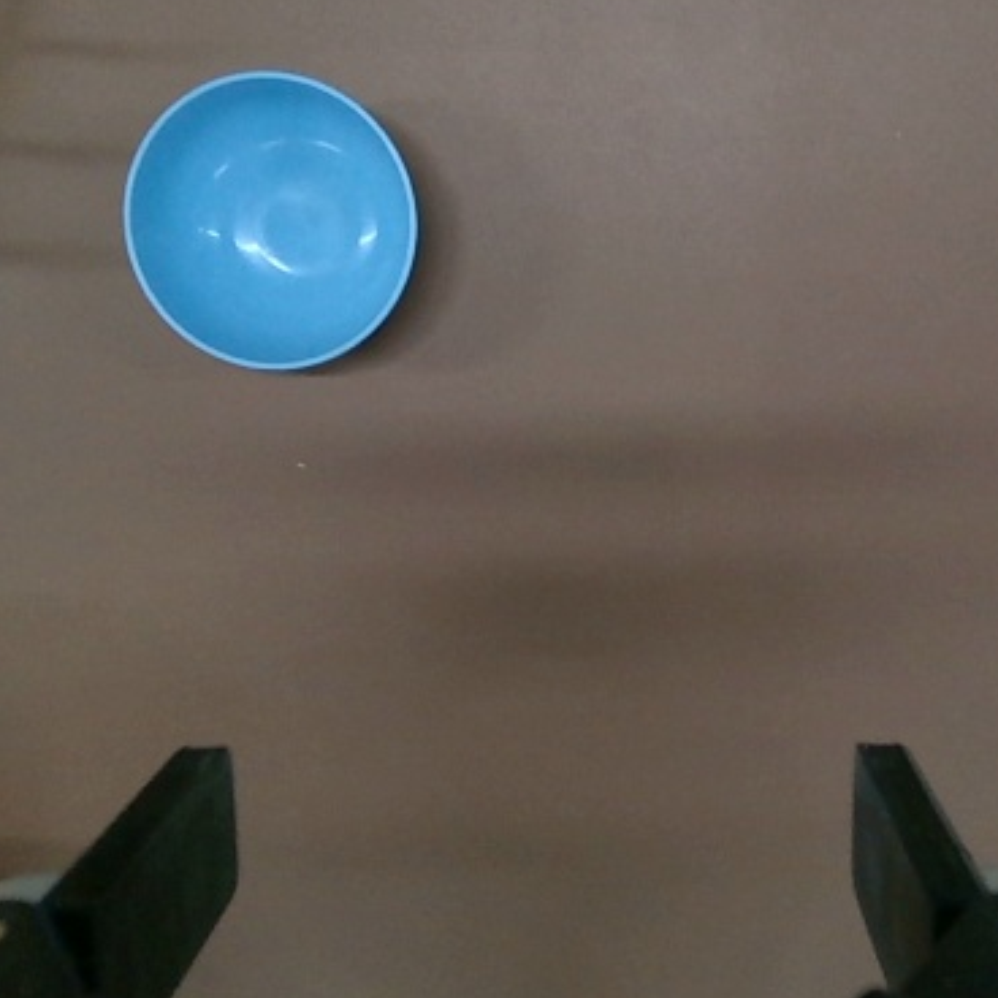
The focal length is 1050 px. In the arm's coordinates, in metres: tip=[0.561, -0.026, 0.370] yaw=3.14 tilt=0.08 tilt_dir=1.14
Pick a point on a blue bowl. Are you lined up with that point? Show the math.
Blue bowl: at (269, 210)
Spot straight below the gripper: (618, 372)
Offset right in the image ≈ -0.168 m
Offset up in the image ≈ 0.086 m
Image right, in the arm's axes = (cos(yaw), sin(yaw)) = (cos(3.14), sin(3.14)) = (-1.000, 0.002)
Image up, in the arm's axes = (-sin(yaw), cos(yaw)) = (-0.002, -1.000)
Move = offset right × image right + offset up × image up = -0.168 × (-1.000, 0.002) + 0.086 × (-0.002, -1.000) = (0.168, -0.086) m
New position = tip + move = (0.561, -0.026) + (0.168, -0.086) = (0.729, -0.112) m
Length of the move = √(0.168² + (-0.086)²) = 0.189 m
Lined up (within 0.02 m)? 0.189 ≥ 0.02, so no
